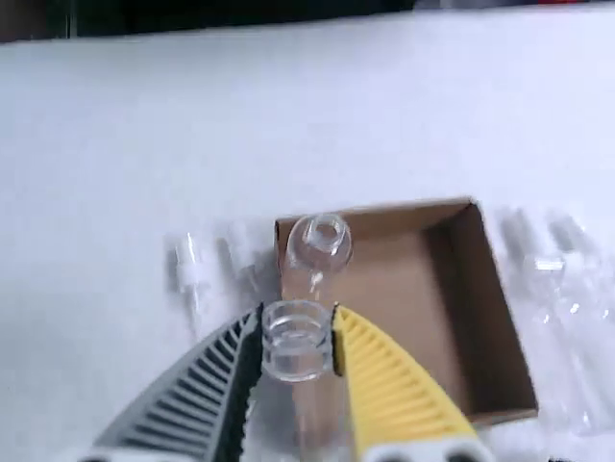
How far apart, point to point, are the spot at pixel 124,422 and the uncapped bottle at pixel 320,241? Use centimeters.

Around 21.0 centimetres, point to point.

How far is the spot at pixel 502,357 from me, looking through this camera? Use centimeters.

30.5 centimetres, roughly.

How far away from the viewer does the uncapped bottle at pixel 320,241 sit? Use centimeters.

28.6 centimetres from the camera.

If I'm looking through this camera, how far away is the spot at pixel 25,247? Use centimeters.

Roughly 33.3 centimetres.

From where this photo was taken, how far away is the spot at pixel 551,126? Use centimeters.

Estimated at 39.8 centimetres.

